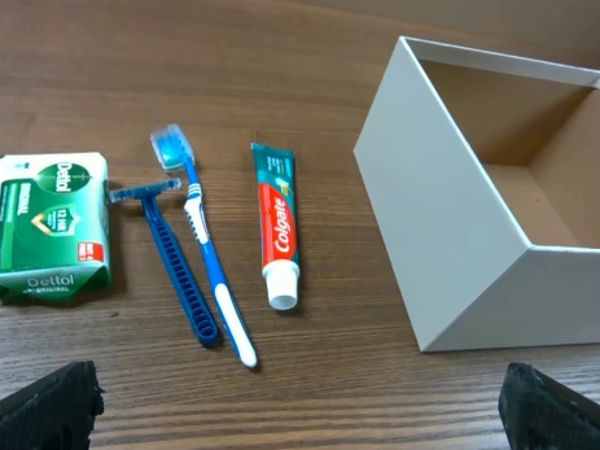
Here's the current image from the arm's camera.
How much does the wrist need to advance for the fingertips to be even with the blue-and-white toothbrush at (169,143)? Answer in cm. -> 23.1cm
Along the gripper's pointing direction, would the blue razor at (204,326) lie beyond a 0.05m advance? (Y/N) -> Y
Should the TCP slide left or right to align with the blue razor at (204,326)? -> left
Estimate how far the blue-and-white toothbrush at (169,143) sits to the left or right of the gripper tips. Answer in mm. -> 96mm to the left
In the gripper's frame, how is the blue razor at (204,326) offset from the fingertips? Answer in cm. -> 5.1cm to the left, 7.0cm down and 10.8cm forward
